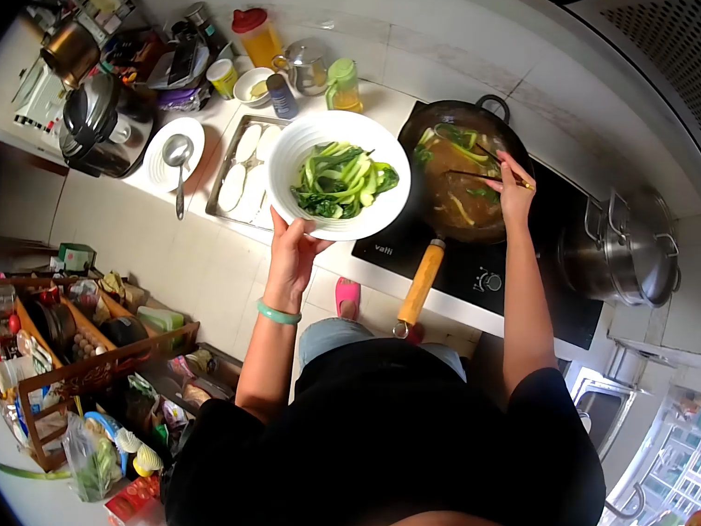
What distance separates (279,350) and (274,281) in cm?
9.5

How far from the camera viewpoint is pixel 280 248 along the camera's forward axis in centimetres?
36.1

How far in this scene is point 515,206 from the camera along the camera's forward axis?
41.1 cm

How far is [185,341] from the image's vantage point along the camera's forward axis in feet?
4.280

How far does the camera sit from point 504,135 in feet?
1.749

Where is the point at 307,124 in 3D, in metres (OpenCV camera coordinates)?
(-0.073, -0.223, 0.421)

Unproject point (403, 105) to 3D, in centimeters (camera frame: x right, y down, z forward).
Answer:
(13.5, -42.2, 67.0)

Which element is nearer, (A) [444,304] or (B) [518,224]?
(B) [518,224]

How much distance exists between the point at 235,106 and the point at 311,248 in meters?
0.565

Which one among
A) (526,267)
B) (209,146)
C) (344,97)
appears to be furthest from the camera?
(209,146)

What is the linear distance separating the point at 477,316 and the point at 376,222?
38.6cm

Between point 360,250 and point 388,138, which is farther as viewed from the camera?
point 360,250

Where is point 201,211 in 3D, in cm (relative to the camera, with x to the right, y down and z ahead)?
(-37.9, -12.8, 64.0)

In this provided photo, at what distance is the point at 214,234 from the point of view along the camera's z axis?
1423 millimetres

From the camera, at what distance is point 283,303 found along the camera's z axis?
0.374 m

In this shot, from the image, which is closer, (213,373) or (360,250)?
(360,250)

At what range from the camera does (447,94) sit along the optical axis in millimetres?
650

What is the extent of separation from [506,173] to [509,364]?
0.324 meters

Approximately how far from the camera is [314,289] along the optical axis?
4.791 feet

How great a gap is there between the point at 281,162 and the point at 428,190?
32.3 cm

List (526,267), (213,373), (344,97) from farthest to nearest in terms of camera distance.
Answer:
(213,373) > (344,97) > (526,267)

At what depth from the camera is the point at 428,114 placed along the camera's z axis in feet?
1.773

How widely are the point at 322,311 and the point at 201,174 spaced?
3.167ft
